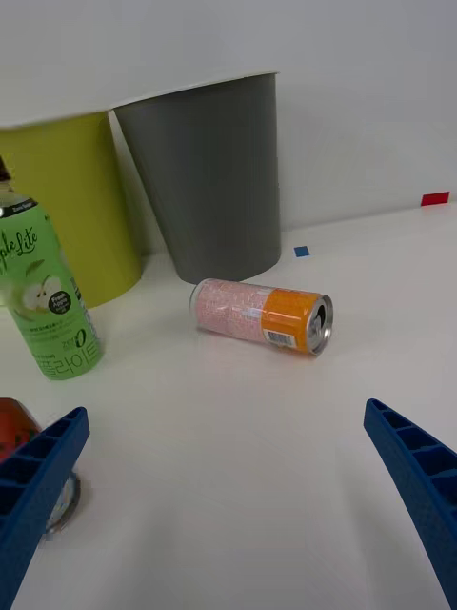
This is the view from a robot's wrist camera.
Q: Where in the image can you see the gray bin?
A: x=207, y=180
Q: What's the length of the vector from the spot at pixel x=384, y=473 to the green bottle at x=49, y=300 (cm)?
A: Roughly 29.6 cm.
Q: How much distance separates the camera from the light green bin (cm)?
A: Roughly 43.8 cm.
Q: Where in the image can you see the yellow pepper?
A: Not in frame.
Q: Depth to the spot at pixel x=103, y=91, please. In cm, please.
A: Roughly 50.8 cm.
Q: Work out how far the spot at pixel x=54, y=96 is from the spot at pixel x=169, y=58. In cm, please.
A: Roughly 16.7 cm.
